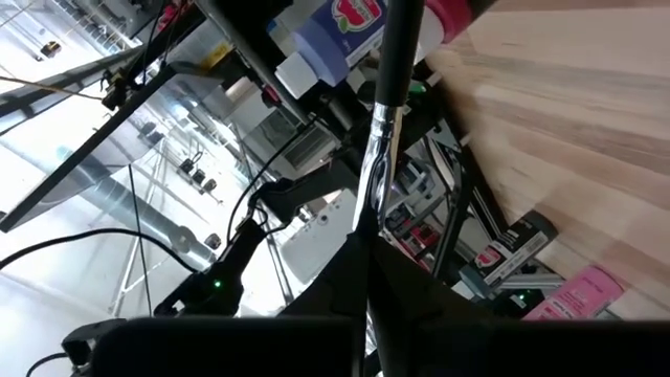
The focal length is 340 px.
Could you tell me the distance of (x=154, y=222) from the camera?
10.132 ft

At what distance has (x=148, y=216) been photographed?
3.075 meters

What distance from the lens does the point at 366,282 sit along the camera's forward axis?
0.074 metres

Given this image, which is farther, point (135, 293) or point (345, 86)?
point (135, 293)

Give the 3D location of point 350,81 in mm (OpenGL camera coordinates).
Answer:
(35, 260, -812)

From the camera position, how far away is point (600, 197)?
0.323 m

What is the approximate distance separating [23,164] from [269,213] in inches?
95.41

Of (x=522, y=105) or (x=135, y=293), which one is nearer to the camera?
(x=522, y=105)

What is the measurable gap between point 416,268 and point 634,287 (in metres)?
0.468

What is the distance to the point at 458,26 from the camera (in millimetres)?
193

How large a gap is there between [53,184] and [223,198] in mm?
3897

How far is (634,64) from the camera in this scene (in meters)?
0.202

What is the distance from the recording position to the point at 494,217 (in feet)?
1.956

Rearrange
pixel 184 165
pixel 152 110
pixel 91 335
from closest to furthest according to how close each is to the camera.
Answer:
pixel 91 335 < pixel 152 110 < pixel 184 165

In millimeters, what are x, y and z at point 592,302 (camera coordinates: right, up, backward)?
(321, -139, -423)

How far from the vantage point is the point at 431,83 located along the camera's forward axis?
418mm

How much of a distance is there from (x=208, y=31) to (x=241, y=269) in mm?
795

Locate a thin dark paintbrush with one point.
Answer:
(379,157)
